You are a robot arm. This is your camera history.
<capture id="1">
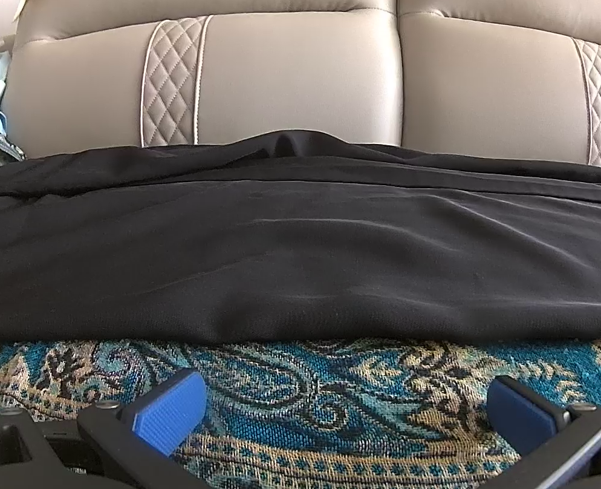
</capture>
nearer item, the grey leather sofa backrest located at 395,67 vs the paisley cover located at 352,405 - the paisley cover
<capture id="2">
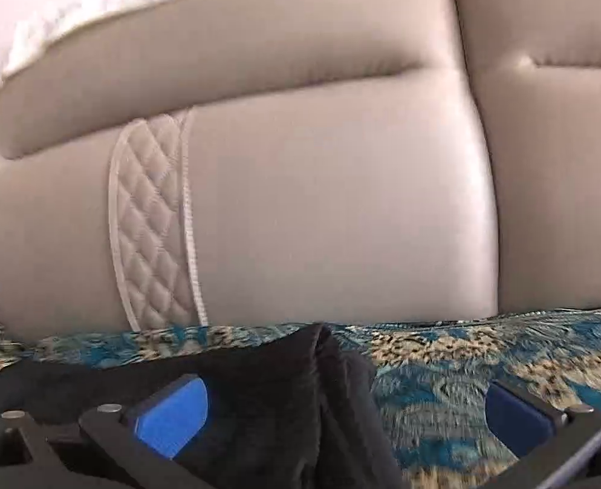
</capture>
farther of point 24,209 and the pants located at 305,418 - point 24,209
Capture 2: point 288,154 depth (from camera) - 41.9 centimeters
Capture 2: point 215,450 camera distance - 21.3 centimeters
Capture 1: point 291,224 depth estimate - 24.8 centimeters
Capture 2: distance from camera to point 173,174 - 42.8 centimeters
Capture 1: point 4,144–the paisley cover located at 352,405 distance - 69.9 centimeters
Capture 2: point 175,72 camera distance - 46.3 centimeters
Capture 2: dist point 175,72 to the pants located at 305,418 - 39.9 centimeters
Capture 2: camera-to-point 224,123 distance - 43.6 centimeters
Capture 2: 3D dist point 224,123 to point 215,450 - 31.8 centimeters
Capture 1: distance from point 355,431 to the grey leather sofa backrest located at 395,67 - 59.9 centimeters
